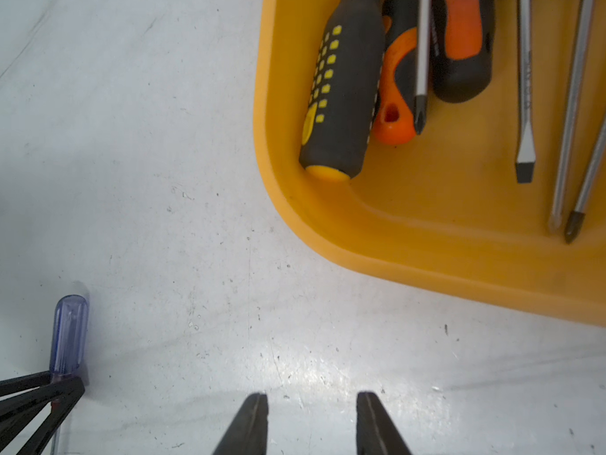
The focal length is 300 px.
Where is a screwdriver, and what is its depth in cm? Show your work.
Pixel: (344, 86)
Opposite edges: (315, 68), (378, 81)
Apparent size = sqrt((378 - 315)^2 + (81 - 68)^2) = 64 px
Real size ≈ 2.6 cm
Depth = focal length * real size / apparent size = 300 * 2.6 / 64 = 12.2 cm
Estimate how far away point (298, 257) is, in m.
0.177
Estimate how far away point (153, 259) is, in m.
0.218
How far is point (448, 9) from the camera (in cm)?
12.0
